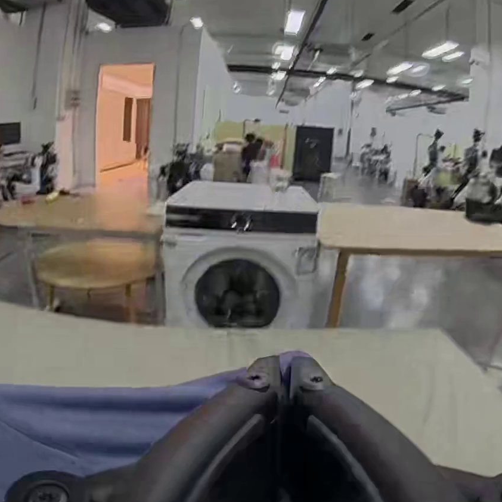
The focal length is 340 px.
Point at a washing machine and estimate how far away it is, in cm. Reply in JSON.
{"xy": [238, 244], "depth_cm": 123.0}
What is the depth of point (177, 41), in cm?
543.0
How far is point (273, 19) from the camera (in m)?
8.042
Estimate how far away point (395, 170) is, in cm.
776.3
